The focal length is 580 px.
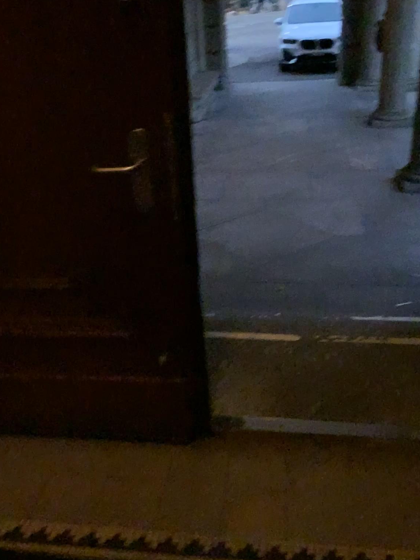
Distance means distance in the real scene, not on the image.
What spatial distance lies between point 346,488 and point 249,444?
0.37 metres

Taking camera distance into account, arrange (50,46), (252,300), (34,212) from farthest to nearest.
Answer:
(252,300), (34,212), (50,46)

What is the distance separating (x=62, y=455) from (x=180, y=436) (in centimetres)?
43

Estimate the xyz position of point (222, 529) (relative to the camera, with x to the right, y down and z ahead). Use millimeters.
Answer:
(37, 756, 1779)

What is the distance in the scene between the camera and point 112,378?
6.57ft

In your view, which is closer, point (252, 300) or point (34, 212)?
point (34, 212)

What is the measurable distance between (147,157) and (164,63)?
0.83 ft

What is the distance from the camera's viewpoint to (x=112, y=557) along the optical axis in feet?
5.64

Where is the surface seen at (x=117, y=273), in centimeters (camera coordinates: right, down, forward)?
(-29, -2, 183)

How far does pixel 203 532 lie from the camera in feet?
5.81

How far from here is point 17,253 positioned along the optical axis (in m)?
1.85

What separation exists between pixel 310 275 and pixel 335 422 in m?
2.75

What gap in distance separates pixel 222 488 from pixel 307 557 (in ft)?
1.18

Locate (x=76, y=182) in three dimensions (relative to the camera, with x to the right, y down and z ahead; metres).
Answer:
(-0.39, -0.28, 1.70)

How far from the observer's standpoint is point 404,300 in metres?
4.40

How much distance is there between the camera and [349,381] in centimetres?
232

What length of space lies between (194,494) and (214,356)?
0.73 m

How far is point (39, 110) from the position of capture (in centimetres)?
161

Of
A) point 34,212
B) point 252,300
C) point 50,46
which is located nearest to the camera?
point 50,46

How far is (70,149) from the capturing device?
1651 mm

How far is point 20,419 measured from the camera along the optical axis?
2.15 metres
